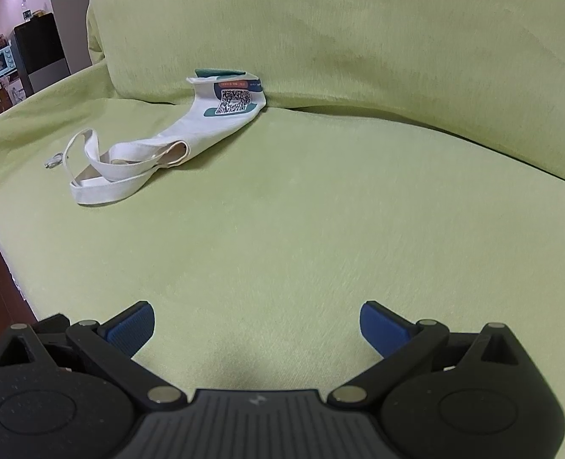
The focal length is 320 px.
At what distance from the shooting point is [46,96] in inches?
25.24

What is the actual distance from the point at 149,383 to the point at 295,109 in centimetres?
52.6

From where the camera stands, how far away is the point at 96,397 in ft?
0.164

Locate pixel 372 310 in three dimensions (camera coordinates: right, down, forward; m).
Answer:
(0.037, 0.033, 0.123)

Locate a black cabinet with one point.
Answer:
(39, 52)

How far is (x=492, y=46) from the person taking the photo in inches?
11.57

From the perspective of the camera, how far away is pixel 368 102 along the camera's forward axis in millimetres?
442

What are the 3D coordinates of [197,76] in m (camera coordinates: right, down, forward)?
(-0.166, -0.309, 0.563)

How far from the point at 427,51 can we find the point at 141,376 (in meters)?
0.460

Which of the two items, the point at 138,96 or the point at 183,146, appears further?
the point at 138,96

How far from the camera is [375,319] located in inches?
4.69

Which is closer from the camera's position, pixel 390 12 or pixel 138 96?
pixel 390 12

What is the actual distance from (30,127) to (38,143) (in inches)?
2.16

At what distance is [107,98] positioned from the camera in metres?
0.787

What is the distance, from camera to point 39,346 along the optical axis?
6.3 centimetres

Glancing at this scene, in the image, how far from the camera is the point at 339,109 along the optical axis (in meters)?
0.479

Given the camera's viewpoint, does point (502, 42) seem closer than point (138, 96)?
Yes

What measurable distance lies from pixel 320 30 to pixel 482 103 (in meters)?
0.259
